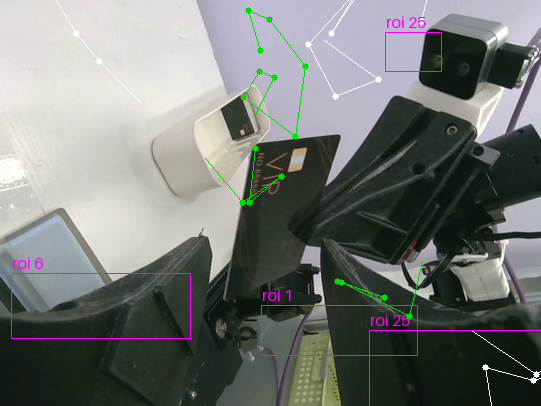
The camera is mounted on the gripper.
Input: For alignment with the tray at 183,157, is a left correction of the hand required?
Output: Yep.
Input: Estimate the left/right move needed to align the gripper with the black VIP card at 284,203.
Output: Right by 0.9cm.
